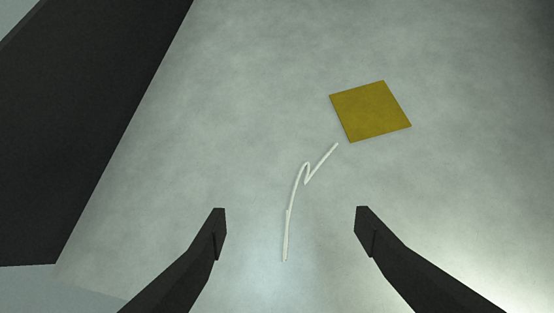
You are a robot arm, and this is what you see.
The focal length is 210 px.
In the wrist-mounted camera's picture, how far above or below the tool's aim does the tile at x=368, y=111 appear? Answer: 2.9 cm up
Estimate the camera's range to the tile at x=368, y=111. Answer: 38.2 cm
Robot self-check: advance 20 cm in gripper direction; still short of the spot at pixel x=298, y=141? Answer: Yes
